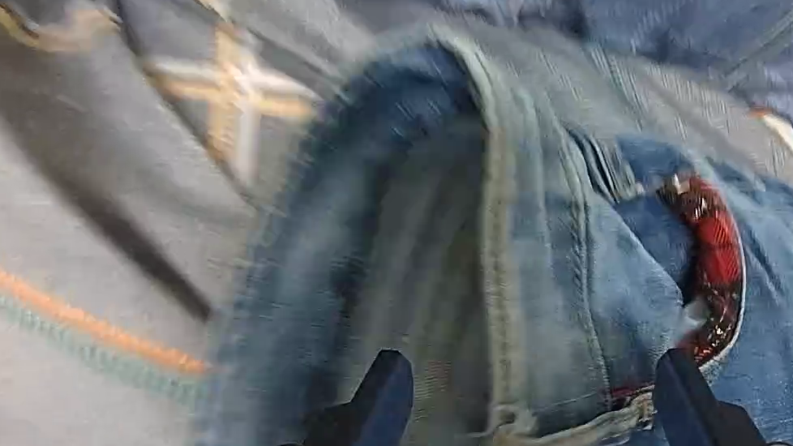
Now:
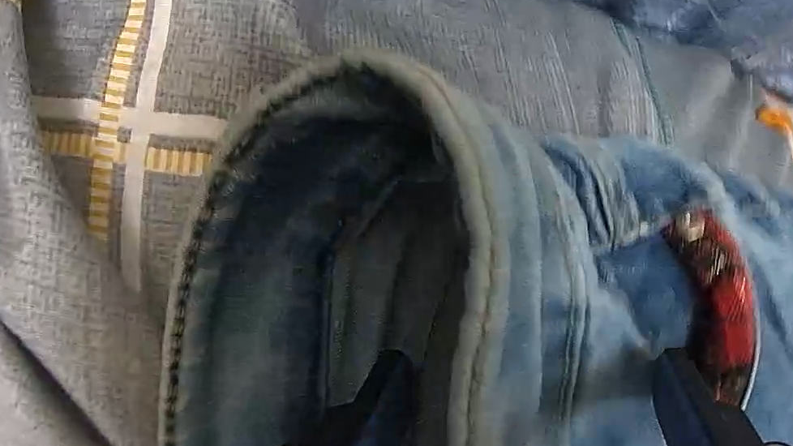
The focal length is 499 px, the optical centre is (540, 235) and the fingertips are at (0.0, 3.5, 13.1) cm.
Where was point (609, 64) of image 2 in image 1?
[593, 78]
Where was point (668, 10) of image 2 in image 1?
[628, 29]
